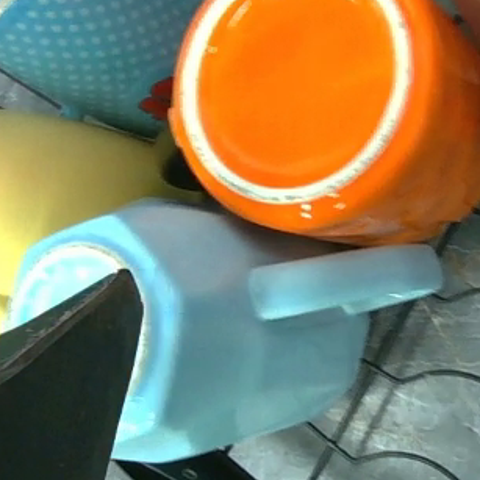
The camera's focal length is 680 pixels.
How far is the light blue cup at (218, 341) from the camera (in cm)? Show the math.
Physical size ≈ 6.5 cm
Edge pixels: (199, 452), (239, 219)
Size in the image = √((239 − 199)² + (452 − 219)²) = 236 px
Depth = focal length × physical size ÷ size in the image = 680 × 6.5 ÷ 236 = 18.7 cm
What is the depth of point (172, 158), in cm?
25.4
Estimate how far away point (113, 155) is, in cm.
25.4
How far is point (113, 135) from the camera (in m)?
0.267
